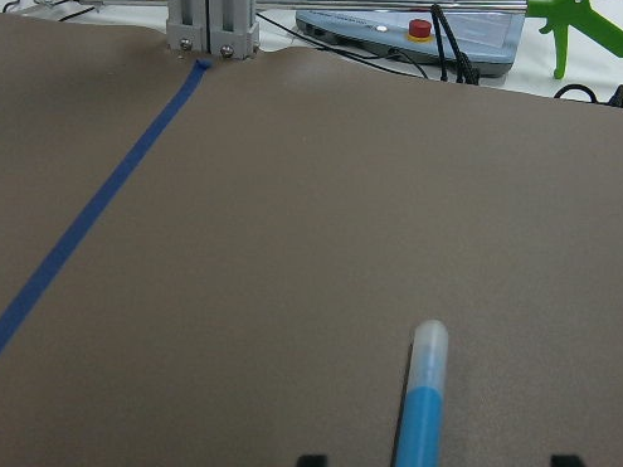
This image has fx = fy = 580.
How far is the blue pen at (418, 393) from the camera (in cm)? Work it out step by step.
True span: about 1.5 cm
Edge pixels: (405, 392), (442, 396)
Apparent span = sqrt((442 - 405)^2 + (396 - 392)^2) = 37 px
Depth = focal length * true span / apparent span = 580 * 1.5 / 37 = 23.5 cm
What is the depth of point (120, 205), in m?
0.319
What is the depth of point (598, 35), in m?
0.747
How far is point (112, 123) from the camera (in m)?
0.382
